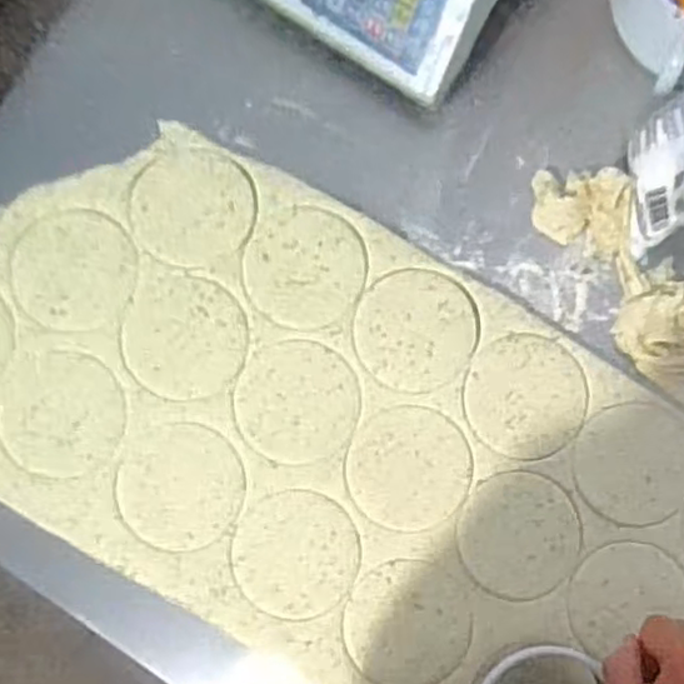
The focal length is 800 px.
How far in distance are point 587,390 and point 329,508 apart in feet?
0.747

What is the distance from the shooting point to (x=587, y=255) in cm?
66.9

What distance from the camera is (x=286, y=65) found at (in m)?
0.744

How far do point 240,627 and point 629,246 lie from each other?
0.439m

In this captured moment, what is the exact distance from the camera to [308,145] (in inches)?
28.20

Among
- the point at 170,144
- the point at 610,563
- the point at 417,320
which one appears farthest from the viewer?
the point at 170,144

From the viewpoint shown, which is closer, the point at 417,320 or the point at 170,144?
the point at 417,320

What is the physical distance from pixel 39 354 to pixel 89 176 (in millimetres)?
155

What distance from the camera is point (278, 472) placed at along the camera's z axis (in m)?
0.644

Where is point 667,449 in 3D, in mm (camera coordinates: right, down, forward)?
(261, 84, 608)

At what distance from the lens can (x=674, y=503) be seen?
59.5 cm

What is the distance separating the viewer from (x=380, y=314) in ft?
2.154

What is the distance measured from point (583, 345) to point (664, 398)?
0.079 metres

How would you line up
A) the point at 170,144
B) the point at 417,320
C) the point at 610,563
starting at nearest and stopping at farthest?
1. the point at 610,563
2. the point at 417,320
3. the point at 170,144

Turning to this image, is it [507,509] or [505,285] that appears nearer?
[507,509]

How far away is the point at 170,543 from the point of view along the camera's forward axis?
635mm

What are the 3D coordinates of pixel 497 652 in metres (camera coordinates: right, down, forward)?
(0.117, 0.236, 0.569)

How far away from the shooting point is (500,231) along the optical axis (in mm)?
684

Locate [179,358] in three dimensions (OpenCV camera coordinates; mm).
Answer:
(-126, 18, 676)

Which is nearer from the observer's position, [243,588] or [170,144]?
[243,588]

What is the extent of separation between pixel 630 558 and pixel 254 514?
302mm

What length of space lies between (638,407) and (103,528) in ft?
1.427

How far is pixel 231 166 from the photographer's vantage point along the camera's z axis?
2.311 ft
